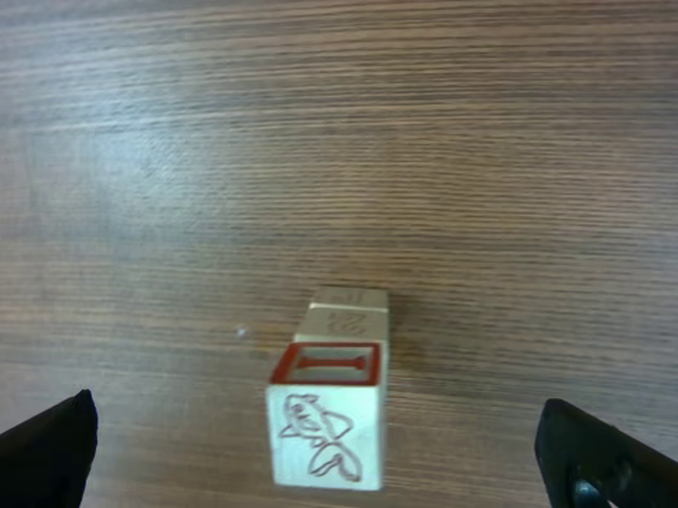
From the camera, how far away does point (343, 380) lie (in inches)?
4.78

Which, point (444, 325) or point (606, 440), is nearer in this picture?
point (606, 440)

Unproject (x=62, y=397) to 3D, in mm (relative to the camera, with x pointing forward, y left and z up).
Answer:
(233, 146, -76)

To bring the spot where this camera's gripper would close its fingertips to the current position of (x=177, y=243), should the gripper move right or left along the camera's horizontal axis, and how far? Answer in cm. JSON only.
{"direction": "left", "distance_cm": 7.1}

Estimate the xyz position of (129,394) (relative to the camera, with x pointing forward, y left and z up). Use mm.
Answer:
(228, 107, -72)

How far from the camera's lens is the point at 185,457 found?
232 millimetres

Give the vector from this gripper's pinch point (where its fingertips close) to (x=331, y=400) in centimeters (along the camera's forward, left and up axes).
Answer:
(2.4, -0.3, -0.3)

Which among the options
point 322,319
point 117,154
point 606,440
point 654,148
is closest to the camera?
point 606,440

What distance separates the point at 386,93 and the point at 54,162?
15.8 centimetres

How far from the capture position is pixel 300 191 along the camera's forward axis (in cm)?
20.1

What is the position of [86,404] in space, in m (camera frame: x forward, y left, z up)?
(0.091, 0.051, -0.031)

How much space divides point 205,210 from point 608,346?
7.30 inches

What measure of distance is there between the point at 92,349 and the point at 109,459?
0.062 m

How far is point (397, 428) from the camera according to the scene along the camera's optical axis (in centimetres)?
21.7

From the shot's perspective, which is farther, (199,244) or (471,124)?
(199,244)

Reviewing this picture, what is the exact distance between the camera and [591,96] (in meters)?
0.183

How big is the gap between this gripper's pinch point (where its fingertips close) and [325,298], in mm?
94

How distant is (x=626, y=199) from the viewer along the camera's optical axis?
189mm

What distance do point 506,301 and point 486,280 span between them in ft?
0.042

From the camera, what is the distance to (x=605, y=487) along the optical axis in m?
0.076

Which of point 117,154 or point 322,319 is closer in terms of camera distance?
point 322,319

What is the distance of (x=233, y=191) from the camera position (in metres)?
0.204

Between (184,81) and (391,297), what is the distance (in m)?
0.132

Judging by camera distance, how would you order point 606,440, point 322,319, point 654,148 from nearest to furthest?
1. point 606,440
2. point 322,319
3. point 654,148

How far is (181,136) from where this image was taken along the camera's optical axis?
20.2 centimetres

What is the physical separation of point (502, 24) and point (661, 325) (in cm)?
14.0

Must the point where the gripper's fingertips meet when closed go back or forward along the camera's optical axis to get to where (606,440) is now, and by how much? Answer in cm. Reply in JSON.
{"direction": "back", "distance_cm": 1.8}
